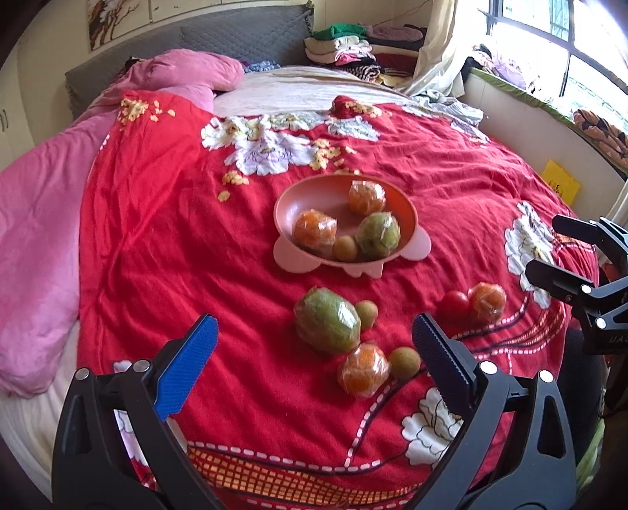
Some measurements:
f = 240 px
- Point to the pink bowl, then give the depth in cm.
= column 292, row 204, 26.7 cm
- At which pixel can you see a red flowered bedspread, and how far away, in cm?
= column 176, row 235, 24.9 cm
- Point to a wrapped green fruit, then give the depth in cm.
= column 326, row 320, 16.5 cm
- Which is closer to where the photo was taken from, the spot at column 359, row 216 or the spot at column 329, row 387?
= spot at column 329, row 387
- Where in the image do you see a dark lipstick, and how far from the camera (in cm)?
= Dark lipstick not found
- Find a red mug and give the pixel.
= No red mug visible
